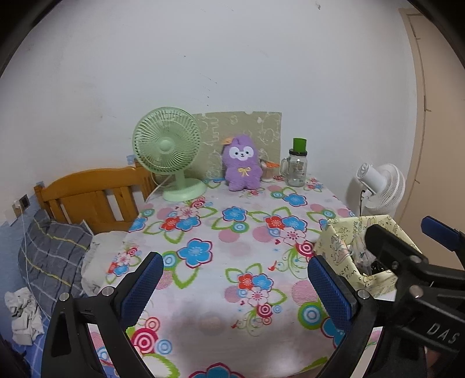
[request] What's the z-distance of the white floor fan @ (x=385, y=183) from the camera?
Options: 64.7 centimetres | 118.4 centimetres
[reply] 64.7 centimetres
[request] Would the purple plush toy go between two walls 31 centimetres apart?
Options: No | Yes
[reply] Yes
